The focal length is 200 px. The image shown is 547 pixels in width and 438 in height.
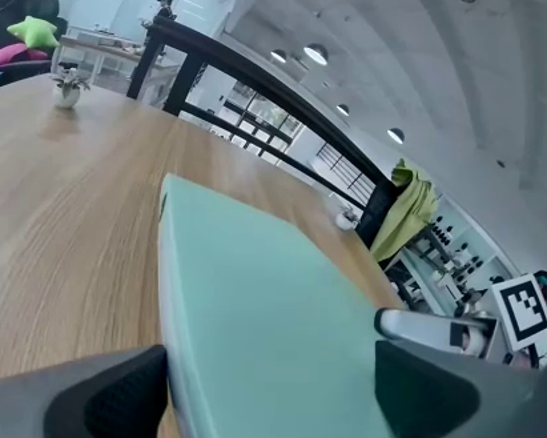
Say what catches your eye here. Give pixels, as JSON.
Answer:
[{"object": "board", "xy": [249, 340]}]

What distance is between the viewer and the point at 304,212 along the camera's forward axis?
0.572m

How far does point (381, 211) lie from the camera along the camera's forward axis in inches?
41.06

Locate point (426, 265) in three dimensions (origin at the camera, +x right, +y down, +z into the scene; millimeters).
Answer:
(1534, 426, 1674)

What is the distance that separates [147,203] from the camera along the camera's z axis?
0.248 m

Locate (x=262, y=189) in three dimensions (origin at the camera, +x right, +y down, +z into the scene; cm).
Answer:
(-2.7, -7.6, 51.5)

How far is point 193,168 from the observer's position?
39.3 centimetres

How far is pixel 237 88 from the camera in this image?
6571 mm

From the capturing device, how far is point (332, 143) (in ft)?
2.929

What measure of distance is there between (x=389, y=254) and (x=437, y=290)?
718 mm

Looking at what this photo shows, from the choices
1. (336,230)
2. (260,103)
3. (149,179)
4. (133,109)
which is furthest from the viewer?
(260,103)

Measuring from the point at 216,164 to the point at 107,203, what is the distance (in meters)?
0.291

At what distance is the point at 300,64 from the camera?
5717mm

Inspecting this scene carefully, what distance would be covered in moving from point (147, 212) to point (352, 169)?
300.35 inches

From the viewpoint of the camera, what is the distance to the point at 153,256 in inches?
7.73

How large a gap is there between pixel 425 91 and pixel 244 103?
5650mm

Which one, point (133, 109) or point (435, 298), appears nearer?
point (133, 109)

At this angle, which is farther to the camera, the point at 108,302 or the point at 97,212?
the point at 97,212
